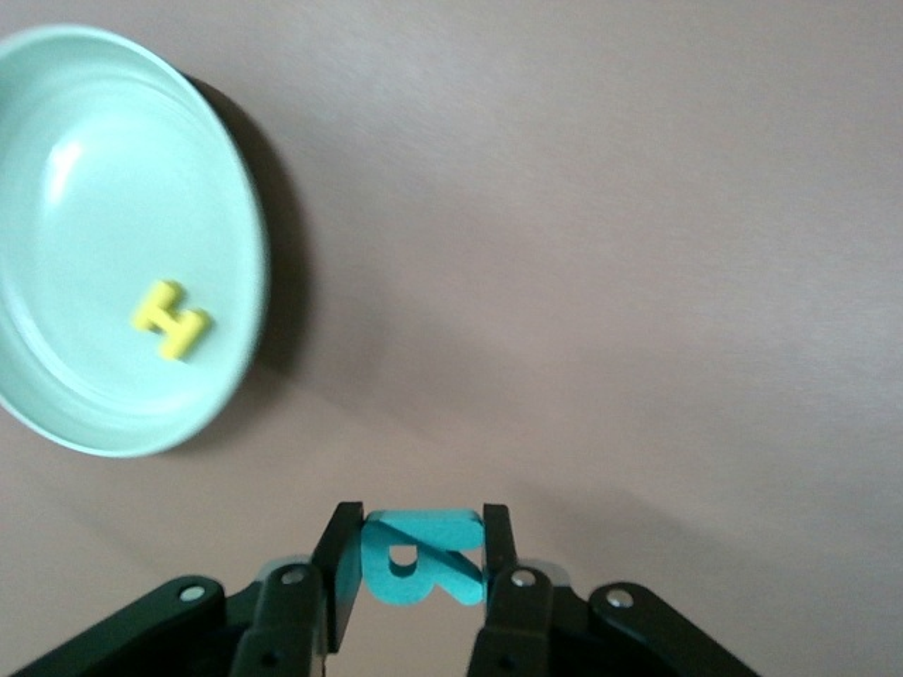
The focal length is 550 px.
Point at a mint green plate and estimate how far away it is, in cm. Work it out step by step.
Position in the image: (127, 191)
Opposite edges: (133, 44), (133, 456)
Span in the image = 456 − 44 = 412 px
True span ≈ 18.6 cm
Distance = focal length × true span ÷ span in the image = 550 × 18.6 ÷ 412 = 24.8 cm
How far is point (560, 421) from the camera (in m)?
0.24
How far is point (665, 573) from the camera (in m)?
0.24
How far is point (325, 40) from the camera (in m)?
0.24
